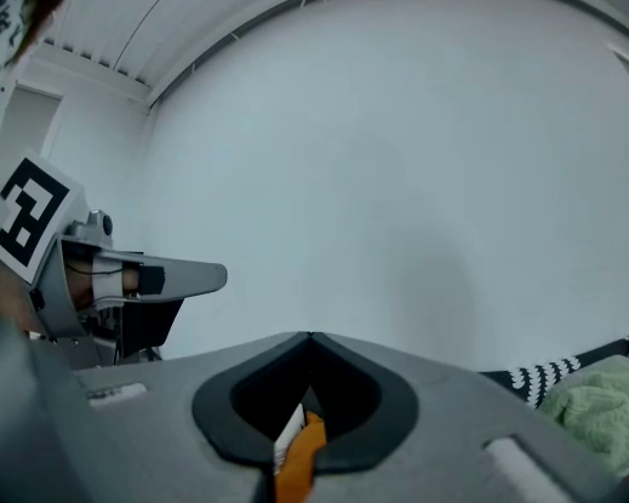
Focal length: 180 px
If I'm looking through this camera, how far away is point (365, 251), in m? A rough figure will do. 0.54 metres
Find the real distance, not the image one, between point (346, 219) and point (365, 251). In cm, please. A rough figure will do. 11 centimetres
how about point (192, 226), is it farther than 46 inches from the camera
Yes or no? No
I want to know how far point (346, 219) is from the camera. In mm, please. 559 millimetres
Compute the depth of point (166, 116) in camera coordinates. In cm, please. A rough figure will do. 112 centimetres
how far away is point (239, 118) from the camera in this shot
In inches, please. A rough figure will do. 29 inches
